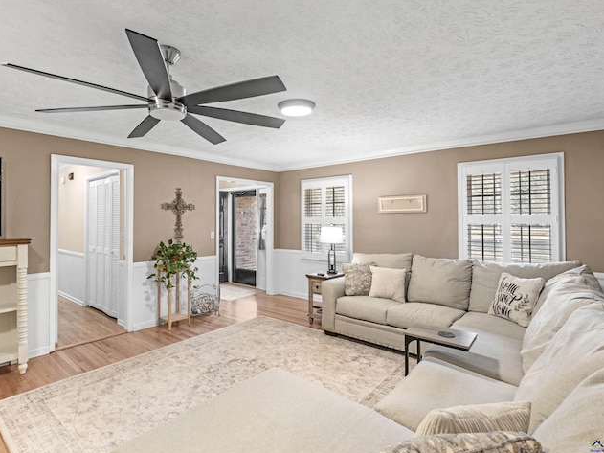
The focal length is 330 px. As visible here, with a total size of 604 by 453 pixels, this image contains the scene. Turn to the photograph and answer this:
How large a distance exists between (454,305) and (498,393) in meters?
1.91

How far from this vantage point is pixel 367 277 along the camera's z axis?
4.16 m

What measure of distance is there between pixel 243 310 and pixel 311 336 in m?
1.59

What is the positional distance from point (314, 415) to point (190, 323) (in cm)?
353

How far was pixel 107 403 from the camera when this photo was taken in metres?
2.57

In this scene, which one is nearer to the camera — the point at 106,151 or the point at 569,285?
the point at 569,285

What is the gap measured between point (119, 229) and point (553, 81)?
16.7ft

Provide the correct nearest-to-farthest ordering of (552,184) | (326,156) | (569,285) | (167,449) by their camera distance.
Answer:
(167,449) → (569,285) → (552,184) → (326,156)

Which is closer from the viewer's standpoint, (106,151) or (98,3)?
(98,3)

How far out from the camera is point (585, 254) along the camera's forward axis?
3.55 metres

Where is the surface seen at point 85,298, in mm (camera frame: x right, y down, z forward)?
(-3588, 1192, 5464)

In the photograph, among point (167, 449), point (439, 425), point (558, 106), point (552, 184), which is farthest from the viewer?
point (552, 184)

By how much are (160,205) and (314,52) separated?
3.37m

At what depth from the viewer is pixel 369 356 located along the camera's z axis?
3.46 meters

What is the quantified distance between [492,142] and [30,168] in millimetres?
5304

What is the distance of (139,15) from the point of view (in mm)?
1716

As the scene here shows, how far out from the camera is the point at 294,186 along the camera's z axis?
619 cm

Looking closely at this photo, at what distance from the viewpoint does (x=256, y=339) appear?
13.0 ft

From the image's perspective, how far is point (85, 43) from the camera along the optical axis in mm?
1992

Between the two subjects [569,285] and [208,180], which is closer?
[569,285]

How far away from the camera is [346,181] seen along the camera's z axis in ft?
17.8

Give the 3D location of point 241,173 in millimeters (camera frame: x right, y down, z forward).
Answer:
(-1055, -921, 5756)

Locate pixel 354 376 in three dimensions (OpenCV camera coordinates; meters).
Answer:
(0.49, 1.39, 3.02)
